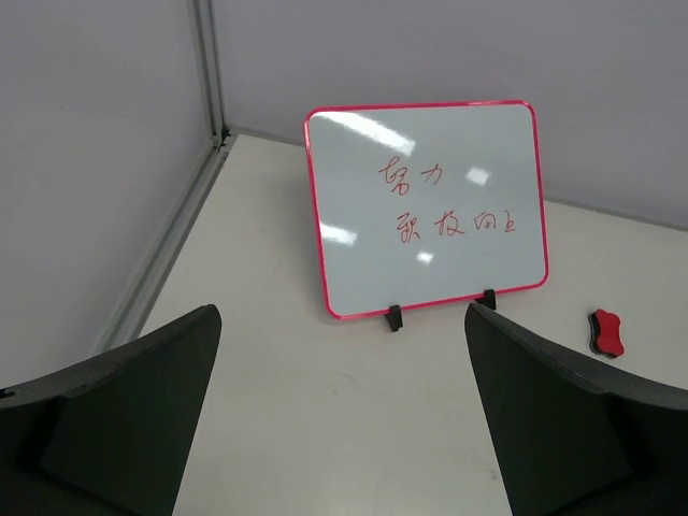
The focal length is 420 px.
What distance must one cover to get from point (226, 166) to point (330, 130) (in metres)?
0.26

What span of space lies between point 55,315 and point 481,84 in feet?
2.21

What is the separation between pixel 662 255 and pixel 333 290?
1.991ft

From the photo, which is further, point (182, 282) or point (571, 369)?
point (182, 282)

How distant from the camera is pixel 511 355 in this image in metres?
0.11

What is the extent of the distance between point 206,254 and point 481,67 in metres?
0.51

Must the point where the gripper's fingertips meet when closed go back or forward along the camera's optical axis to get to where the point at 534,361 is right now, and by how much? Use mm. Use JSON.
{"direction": "back", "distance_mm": 54}

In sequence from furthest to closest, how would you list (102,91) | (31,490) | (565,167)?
(565,167), (102,91), (31,490)

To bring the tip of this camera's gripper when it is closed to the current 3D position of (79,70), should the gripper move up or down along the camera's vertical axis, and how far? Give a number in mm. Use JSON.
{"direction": "up", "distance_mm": 219}

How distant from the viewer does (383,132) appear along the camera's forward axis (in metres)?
0.56

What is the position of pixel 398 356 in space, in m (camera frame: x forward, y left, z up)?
(0.569, -0.070, -0.123)

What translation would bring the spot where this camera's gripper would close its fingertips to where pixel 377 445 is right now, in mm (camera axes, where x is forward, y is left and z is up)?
(354, -39, -199)

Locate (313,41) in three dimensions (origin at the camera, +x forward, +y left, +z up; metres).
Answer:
(0.668, 0.053, 0.356)

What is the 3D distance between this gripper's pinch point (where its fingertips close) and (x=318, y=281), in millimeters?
472

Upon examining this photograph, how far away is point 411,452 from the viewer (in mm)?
503

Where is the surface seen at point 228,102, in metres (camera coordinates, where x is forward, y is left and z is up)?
(0.793, 0.223, 0.306)

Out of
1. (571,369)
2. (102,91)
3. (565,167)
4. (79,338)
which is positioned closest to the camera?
(571,369)

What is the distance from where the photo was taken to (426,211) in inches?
22.99

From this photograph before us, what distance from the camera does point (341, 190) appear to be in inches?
21.84

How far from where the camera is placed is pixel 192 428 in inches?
4.91

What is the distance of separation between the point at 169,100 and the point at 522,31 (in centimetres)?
52.9

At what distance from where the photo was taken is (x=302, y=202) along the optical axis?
0.70m

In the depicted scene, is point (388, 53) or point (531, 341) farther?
point (388, 53)

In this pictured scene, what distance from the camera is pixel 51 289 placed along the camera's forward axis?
46.2 cm

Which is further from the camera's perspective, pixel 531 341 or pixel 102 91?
pixel 102 91

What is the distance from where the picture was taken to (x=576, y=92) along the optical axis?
2.124 feet

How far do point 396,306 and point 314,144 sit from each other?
24.0 cm
